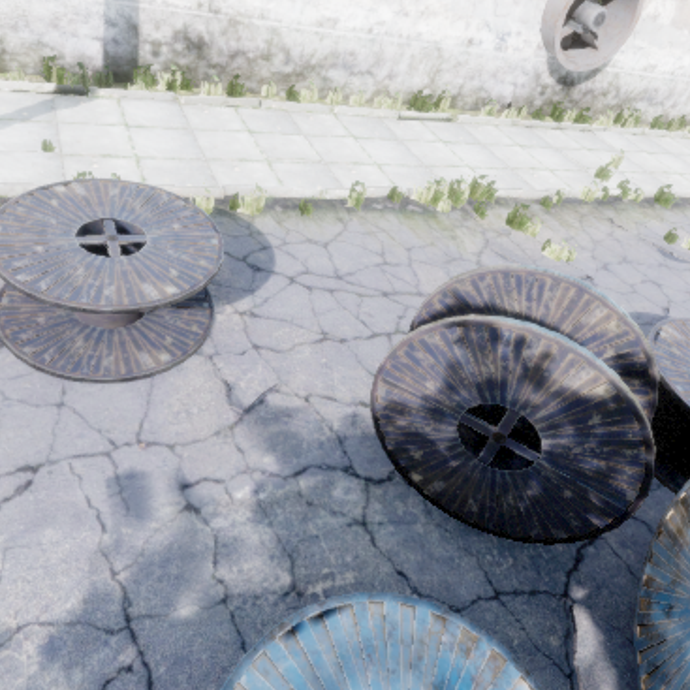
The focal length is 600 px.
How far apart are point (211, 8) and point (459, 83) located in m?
5.73

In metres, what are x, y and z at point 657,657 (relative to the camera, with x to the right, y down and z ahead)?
(2.22, 2.20, 4.62)

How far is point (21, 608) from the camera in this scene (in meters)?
4.00

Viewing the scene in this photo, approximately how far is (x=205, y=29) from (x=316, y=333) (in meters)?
6.69

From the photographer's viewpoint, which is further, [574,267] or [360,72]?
[360,72]

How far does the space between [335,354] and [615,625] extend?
3.37 meters

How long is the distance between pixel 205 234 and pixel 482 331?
121 inches

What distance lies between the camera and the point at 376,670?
345cm

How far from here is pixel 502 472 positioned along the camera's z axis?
4861 millimetres

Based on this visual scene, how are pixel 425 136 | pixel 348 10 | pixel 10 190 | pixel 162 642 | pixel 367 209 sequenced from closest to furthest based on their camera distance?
pixel 162 642 < pixel 10 190 < pixel 367 209 < pixel 348 10 < pixel 425 136

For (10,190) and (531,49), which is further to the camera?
(531,49)

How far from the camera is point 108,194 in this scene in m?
6.01

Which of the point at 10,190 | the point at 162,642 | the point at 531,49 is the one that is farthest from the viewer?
the point at 531,49

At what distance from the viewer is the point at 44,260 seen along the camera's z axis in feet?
16.6

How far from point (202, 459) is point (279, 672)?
213 centimetres

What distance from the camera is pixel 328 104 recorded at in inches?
458

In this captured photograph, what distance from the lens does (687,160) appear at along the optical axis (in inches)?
574

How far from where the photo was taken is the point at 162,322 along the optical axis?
608cm

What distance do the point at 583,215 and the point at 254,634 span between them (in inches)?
360

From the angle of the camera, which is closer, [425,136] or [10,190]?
[10,190]

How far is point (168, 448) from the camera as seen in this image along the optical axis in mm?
5113

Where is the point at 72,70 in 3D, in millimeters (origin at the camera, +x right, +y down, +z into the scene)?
(-4607, -4652, 9594)

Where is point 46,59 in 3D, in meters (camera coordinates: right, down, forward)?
(-4.92, -4.71, 9.31)
